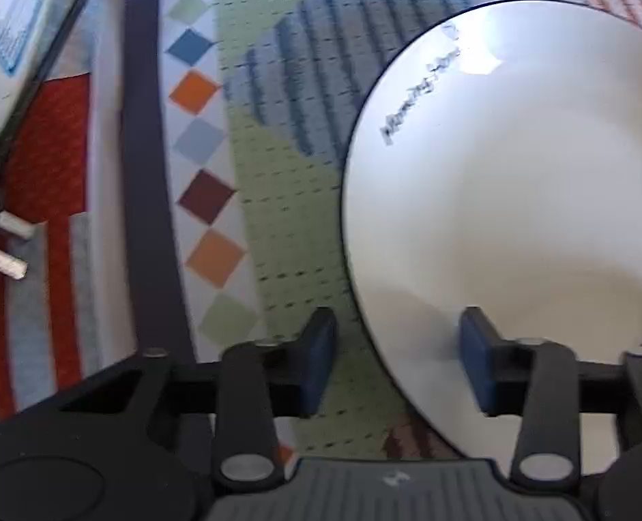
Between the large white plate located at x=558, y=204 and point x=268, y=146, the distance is 11.8 centimetres.
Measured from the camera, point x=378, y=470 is 6.4 centimetres away.
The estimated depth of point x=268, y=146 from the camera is 19.6 centimetres.
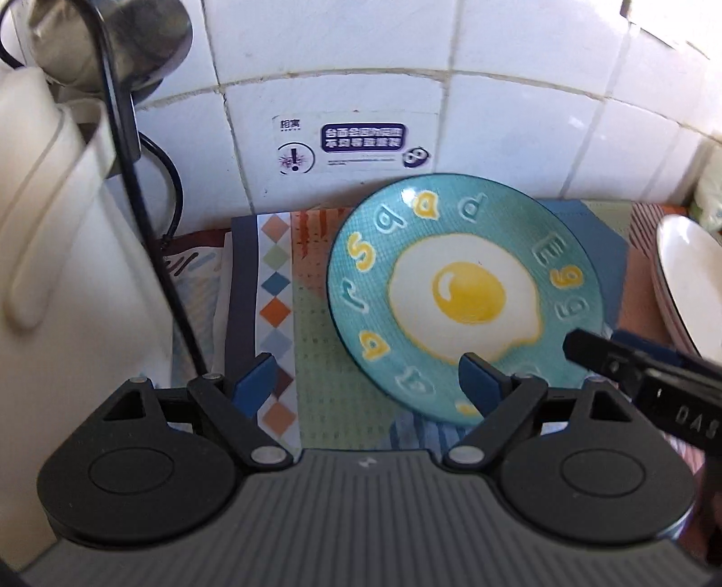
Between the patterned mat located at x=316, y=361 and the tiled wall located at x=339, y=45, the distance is 19.9 centimetres.
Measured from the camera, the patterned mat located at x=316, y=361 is 20.5 centimetres away.
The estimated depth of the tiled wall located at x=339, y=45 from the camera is 17.1 centimetres.
